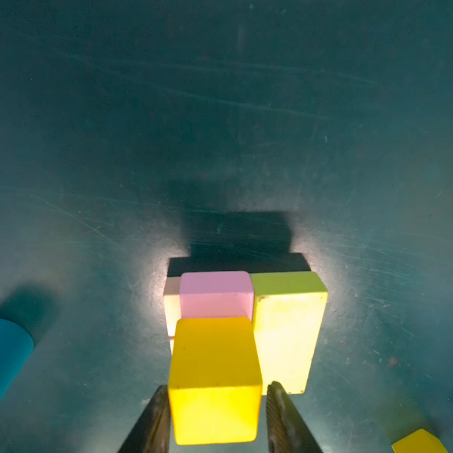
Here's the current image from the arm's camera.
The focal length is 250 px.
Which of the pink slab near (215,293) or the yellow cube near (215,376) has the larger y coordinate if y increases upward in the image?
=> The pink slab.
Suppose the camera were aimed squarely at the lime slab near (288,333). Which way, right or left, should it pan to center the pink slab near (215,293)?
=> Left.
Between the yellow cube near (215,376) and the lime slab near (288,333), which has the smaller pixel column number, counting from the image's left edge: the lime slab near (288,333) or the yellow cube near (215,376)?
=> The yellow cube.
